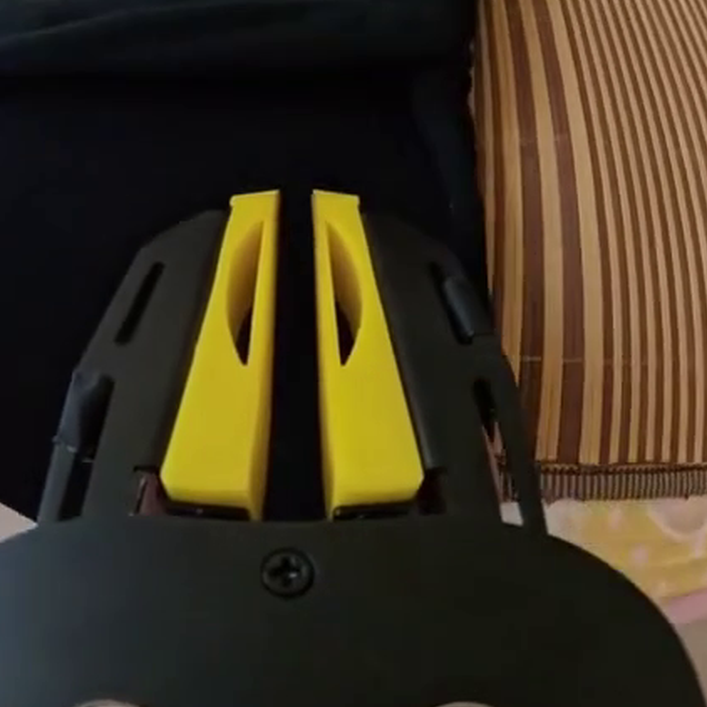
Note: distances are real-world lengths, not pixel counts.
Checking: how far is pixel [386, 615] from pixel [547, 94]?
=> That's roughly 233 mm.
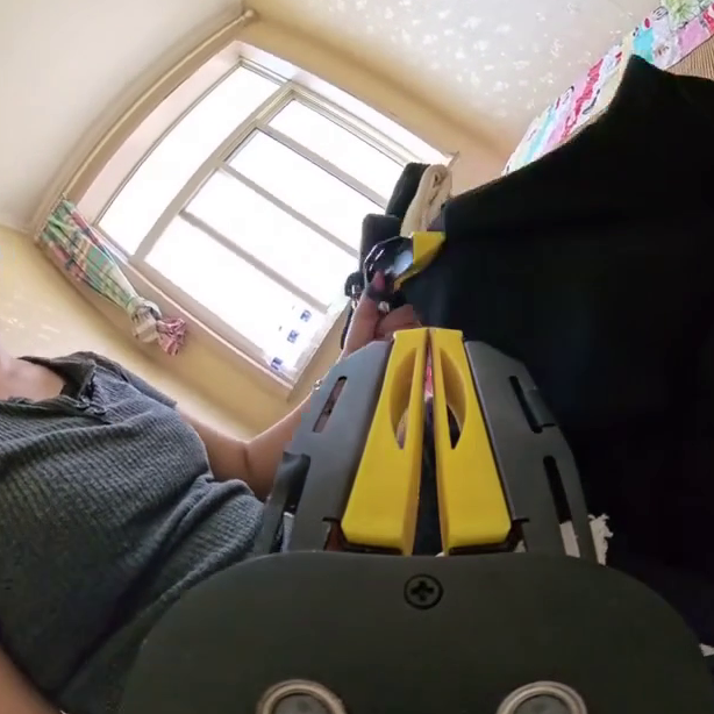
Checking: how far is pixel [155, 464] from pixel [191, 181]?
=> That's roughly 2482 mm.
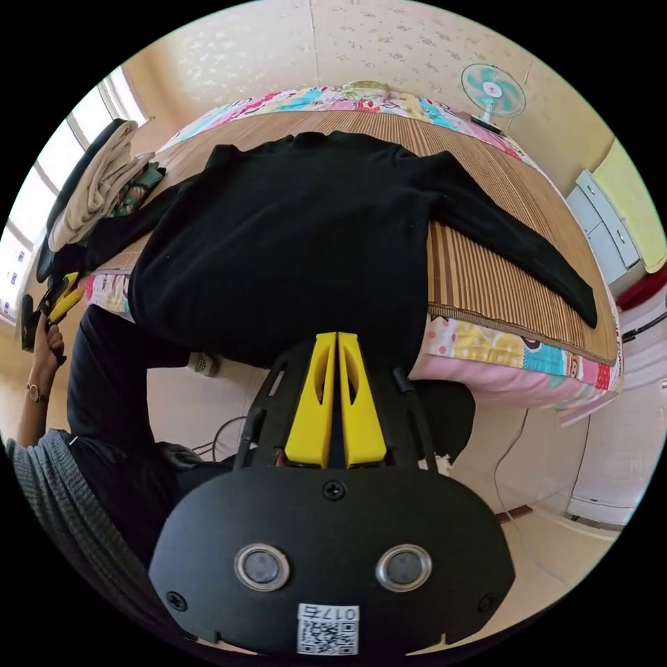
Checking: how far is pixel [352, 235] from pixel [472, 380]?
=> That's roughly 242 mm.
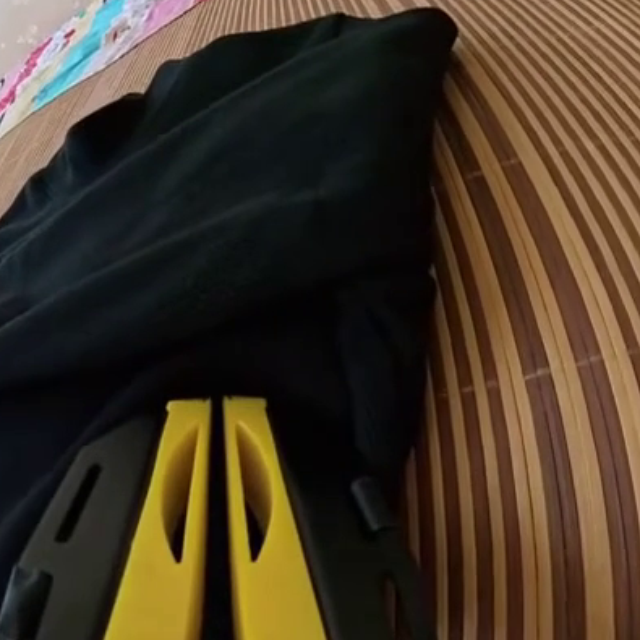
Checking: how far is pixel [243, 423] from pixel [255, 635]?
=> That's roughly 55 mm.
